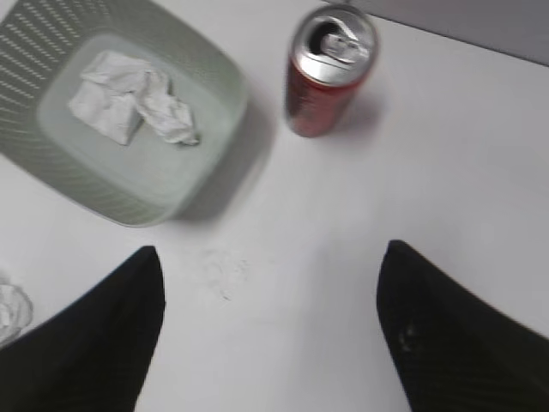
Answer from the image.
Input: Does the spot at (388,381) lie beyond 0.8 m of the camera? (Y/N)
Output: N.
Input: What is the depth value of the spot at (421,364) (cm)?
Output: About 9.4 cm.
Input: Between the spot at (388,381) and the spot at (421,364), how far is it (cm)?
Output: About 31.6 cm.
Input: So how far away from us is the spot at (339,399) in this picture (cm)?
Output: About 37.4 cm.
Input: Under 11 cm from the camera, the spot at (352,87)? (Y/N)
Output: N.
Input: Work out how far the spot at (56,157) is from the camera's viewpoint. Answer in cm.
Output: About 38.8 cm.
